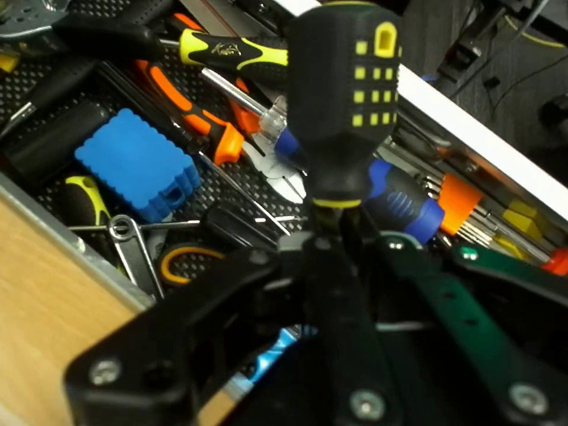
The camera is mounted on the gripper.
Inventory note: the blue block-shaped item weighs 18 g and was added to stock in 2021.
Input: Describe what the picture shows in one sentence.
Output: A black gripper holds a black and yellow screwdriver above a drawer full of hand tools, with a bright blue block-shaped item among them.
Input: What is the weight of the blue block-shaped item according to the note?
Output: 18 g
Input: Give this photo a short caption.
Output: Robot gripper over a cluttered tool drawer
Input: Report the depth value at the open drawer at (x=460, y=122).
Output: 13.8 in
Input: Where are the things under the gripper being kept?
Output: They are in an open drawer with a dark, textured liner.
